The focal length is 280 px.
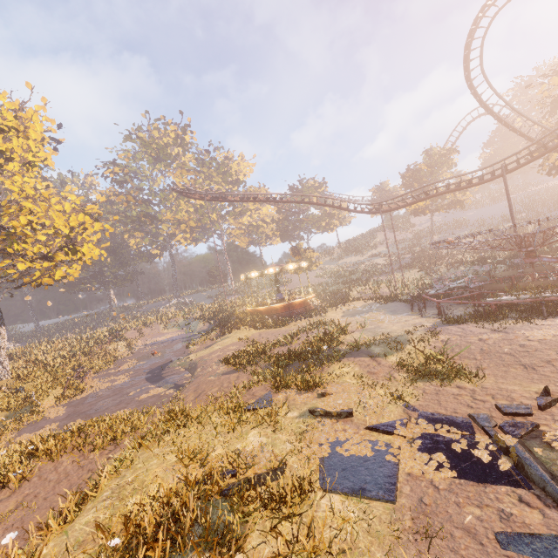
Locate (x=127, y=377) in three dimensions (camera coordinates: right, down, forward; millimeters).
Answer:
(-9997, 6482, 18438)

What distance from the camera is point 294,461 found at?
243 inches

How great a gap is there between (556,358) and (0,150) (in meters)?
29.9

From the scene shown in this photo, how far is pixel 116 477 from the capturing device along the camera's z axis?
5.88 m

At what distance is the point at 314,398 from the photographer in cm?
846

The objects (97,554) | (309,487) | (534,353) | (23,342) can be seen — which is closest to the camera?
(97,554)

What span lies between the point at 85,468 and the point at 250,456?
4820mm

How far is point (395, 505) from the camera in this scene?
15.2ft

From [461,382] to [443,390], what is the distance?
27.0 inches

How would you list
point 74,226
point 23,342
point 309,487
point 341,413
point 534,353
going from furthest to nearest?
point 23,342 → point 74,226 → point 534,353 → point 341,413 → point 309,487

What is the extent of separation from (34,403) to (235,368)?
11.0 m

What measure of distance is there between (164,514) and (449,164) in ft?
172

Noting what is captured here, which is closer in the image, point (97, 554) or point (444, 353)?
point (97, 554)

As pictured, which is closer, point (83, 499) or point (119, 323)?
point (83, 499)

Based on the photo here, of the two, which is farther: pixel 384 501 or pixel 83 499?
pixel 83 499

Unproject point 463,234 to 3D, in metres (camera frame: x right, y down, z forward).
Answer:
(32.80, -7.99, 49.62)

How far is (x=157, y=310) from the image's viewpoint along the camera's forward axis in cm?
5616

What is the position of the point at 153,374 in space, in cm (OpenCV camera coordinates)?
(-802, 607, 1775)

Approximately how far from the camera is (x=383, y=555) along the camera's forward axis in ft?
12.8

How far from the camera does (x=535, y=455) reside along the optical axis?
5059 millimetres

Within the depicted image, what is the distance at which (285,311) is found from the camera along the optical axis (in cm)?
2836

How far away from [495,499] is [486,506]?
0.73 ft

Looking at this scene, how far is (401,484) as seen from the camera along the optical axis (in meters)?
5.04
